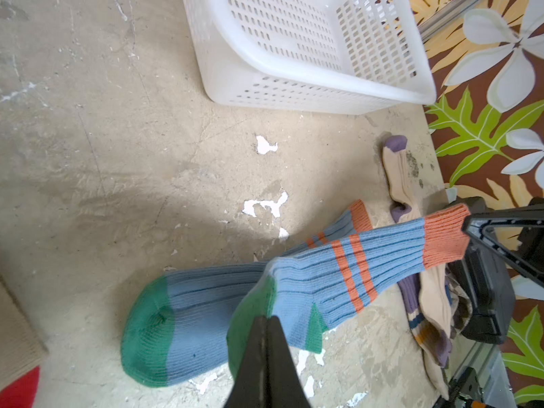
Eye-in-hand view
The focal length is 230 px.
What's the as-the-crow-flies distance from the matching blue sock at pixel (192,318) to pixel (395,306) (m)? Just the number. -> 0.313
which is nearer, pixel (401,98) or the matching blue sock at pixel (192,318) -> matching blue sock at pixel (192,318)
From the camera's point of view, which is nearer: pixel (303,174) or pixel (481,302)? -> pixel (303,174)
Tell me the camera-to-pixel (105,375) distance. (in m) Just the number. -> 0.147
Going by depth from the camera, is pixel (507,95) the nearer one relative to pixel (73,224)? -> no
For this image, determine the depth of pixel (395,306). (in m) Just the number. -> 0.353
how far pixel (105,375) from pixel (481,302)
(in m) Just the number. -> 0.575
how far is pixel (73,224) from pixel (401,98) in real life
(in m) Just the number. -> 0.316
